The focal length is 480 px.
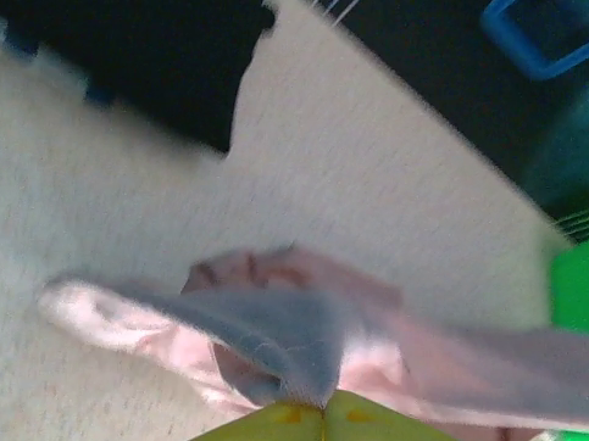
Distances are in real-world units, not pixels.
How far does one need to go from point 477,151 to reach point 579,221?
0.751 ft

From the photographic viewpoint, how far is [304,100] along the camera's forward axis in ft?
1.83

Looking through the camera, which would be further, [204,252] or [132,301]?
[204,252]

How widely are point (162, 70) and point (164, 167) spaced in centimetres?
8.9

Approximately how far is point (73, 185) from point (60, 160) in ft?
0.07

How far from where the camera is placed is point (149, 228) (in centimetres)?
41.0

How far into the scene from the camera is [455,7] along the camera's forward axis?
1.843ft

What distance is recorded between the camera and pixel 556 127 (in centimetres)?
64.5

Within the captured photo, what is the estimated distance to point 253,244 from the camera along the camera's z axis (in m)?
0.46

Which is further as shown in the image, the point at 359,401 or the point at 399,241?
the point at 399,241

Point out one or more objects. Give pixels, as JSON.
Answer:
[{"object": "pink cloth", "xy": [294, 335]}]

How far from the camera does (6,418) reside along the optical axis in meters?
0.32

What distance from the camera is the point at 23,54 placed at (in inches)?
13.87

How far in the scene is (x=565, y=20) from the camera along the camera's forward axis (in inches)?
20.88

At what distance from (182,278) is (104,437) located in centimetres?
13.5

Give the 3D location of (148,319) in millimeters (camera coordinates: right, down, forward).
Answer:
(-108, 74, 354)

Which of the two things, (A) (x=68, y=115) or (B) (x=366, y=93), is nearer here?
(A) (x=68, y=115)

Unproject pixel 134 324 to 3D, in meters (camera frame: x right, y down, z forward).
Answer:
(-0.119, 0.078, 0.357)
